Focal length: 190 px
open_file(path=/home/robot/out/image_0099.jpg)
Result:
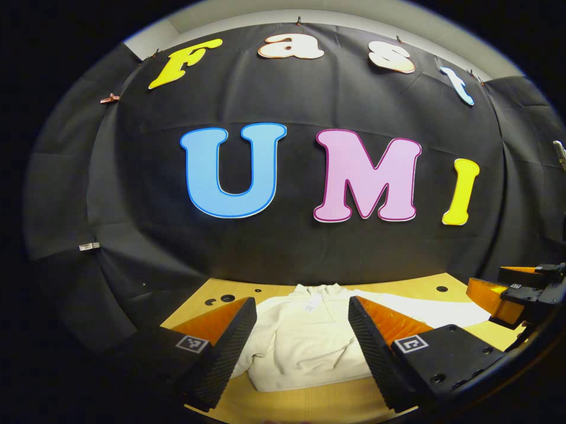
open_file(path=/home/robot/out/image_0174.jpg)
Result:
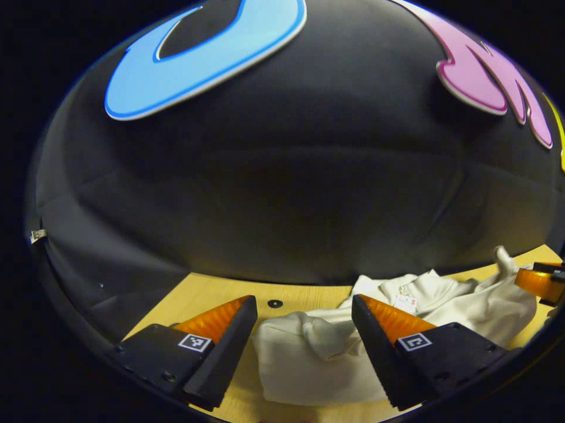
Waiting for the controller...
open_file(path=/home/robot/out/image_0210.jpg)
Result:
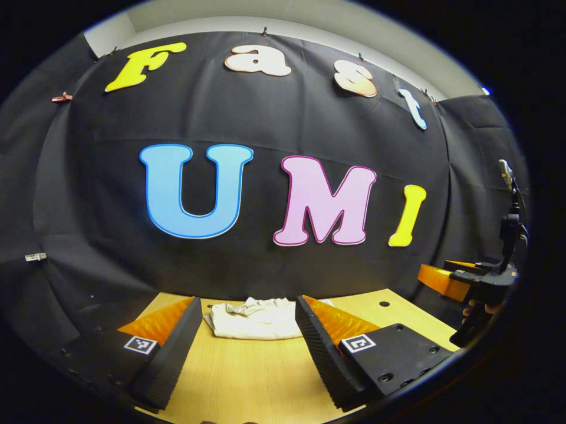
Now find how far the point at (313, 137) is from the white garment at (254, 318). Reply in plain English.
Around 72.4 centimeters, point to point.
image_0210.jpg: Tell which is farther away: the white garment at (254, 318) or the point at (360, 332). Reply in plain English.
The white garment at (254, 318) sits farther back.
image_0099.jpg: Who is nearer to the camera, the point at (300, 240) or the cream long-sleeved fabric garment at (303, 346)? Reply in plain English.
The cream long-sleeved fabric garment at (303, 346) is closer to the camera.
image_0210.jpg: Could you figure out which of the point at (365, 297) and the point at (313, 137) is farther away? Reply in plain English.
The point at (365, 297).
